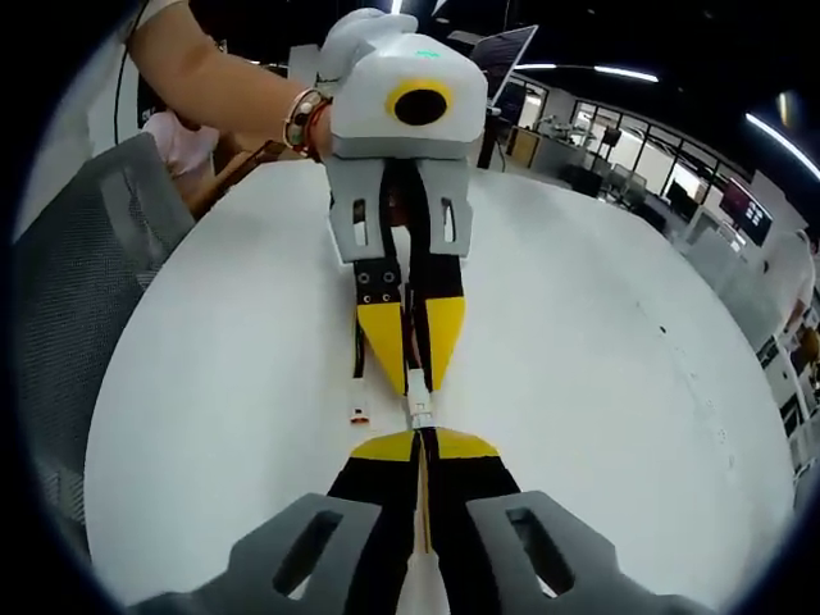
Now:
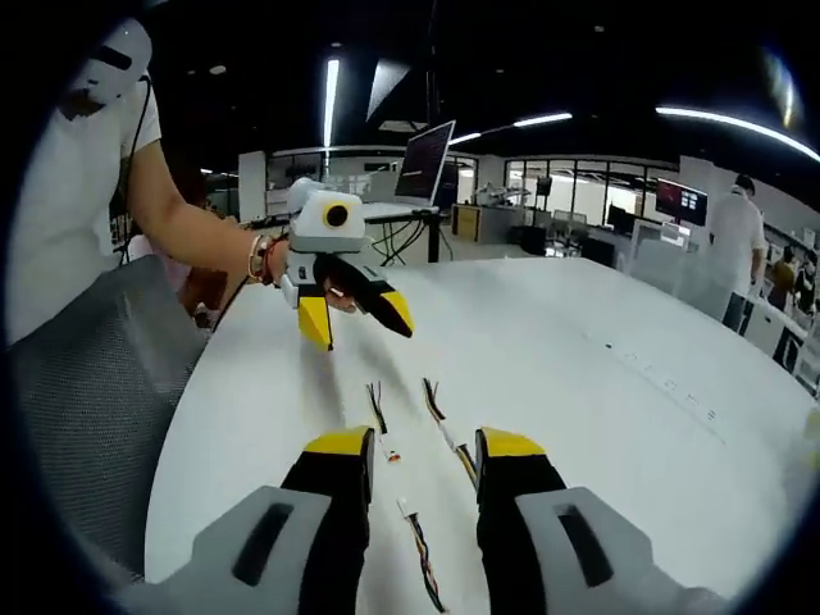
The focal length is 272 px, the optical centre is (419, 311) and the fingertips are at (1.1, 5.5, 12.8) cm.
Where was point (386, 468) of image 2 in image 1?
[348, 431]
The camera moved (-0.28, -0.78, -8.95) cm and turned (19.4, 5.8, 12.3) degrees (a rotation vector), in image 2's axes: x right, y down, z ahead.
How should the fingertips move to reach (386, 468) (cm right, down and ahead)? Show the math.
Same point in image 1: (348, 431)
Lens distortion: significant, but it mostly cancels in the depth
Corrected for the turn = (348, 431) rotated by (-19.4, -5.8, -12.3) degrees = (342, 595)
Disparity in y = 595 - 468 = 127 px
Pixels from centre = 595 - 311 = 284 px
Depth = (focal length * move down - pixels from centre * move ahead) / disparity = (272 * (-0.78) - 284 * (-8.95)) / 127 = (-212.16 - (-2541.8)) / 127 = 2329.64 / 127 = 18.3 cm
Right of the camera ~ -2.6 cm
Down from the camera ~ 12.1 cm
Offset = (right, down, depth) - fingertips = (-2.6, 12.1, 18.3) - (1.1, 5.5, 12.8) = (-3.7, 6.6, 5.5) cm
Between the fingers? no
